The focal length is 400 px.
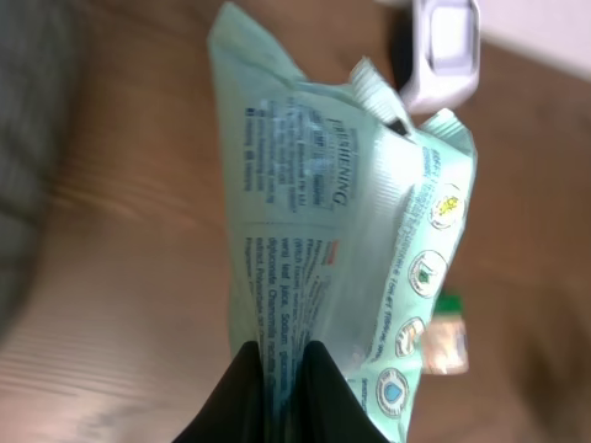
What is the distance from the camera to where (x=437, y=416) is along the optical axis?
503 mm

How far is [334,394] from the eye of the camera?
67 mm

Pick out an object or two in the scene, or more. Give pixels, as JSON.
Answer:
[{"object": "pale green packet", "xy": [335, 209]}]

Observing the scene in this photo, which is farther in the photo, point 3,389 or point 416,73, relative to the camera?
point 416,73

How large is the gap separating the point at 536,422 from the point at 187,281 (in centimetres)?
50.4

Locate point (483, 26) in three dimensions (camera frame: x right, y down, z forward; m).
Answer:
(0.262, -0.273, 0.569)

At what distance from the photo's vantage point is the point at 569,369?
0.581 metres

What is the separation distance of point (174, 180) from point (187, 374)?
0.206m

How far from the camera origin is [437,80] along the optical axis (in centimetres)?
48.1

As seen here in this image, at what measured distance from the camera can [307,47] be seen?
500 millimetres

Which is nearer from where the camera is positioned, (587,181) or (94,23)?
(94,23)

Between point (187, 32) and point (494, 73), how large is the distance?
441 millimetres

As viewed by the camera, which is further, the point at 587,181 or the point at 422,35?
the point at 587,181

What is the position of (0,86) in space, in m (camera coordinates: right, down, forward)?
(-0.263, -0.120, 0.341)

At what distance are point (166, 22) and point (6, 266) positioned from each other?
30.7 centimetres

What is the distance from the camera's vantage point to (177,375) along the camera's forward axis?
40.8 centimetres

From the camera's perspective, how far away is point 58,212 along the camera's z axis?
1.269 feet

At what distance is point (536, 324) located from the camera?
1.871 feet
